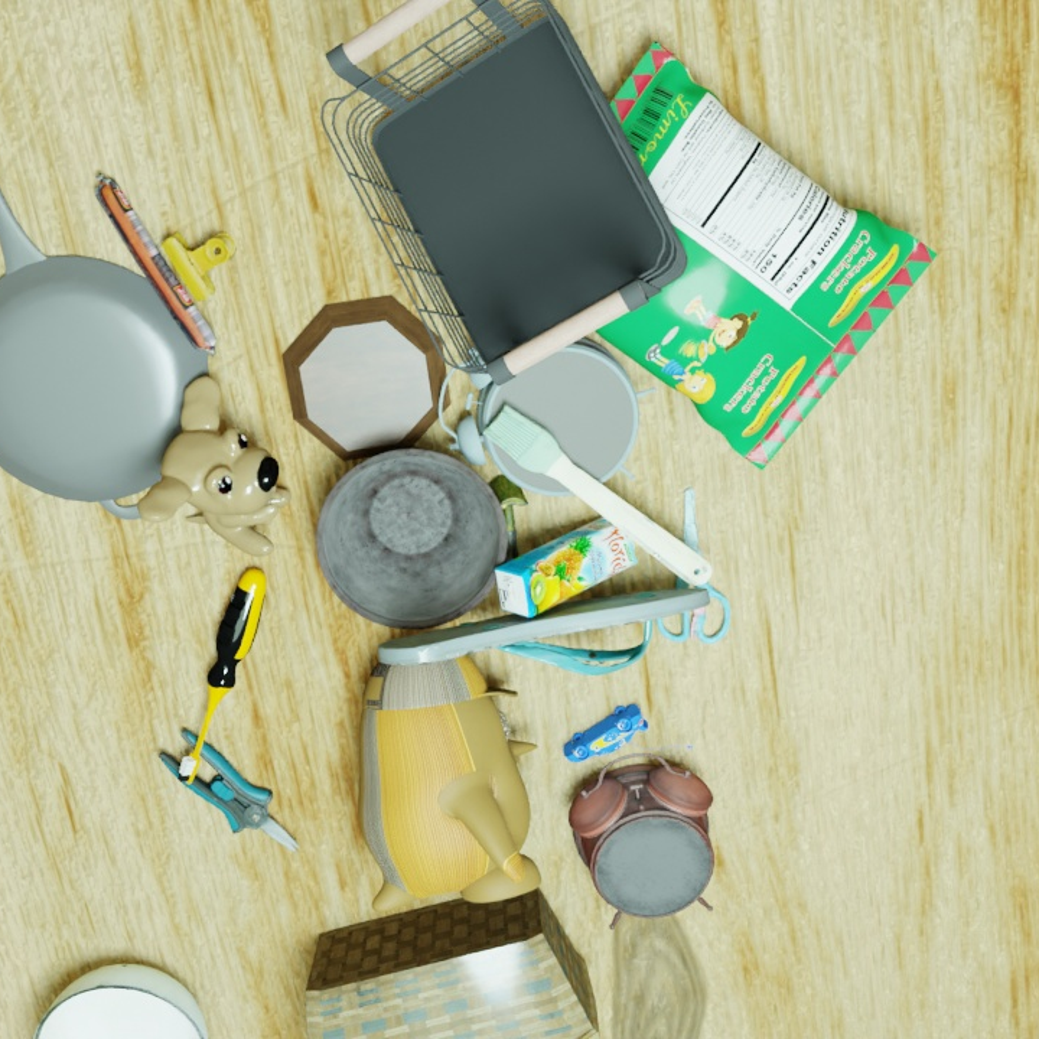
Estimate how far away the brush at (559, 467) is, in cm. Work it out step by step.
Edges: (494, 416), (703, 585)
True span across the view ≈ 20.5 cm
Span in the image = sqrt((703 - 494)^2 + (585 - 416)^2) = 269 px
Focal length ≈ 1320 px
Depth = focal length * true span / span in the image = 1320 * 20.5 / 269 = 100.6 cm
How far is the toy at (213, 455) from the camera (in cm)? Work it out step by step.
Edges: (206, 375), (158, 520)
True span across the view ≈ 11.7 cm
Span in the image = sqrt((206 - 158)^2 + (520 - 375)^2) = 153 px
Depth = focal length * true span / span in the image = 1320 * 11.7 / 153 = 100.9 cm
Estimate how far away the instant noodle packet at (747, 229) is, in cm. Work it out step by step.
Edges: (614, 97), (893, 311)
True span across the view ≈ 25.4 cm
Span in the image = sqrt((893 - 614)^2 + (311 - 97)^2) = 352 px
Depth = focal length * true span / span in the image = 1320 * 25.4 / 352 = 95.2 cm
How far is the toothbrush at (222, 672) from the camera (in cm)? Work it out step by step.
Edges: (258, 568), (188, 779)
True span across the view ≈ 18.3 cm
Span in the image = sqrt((258 - 188)^2 + (779 - 568)^2) = 222 px
Depth = focal length * true span / span in the image = 1320 * 18.3 / 222 = 108.8 cm
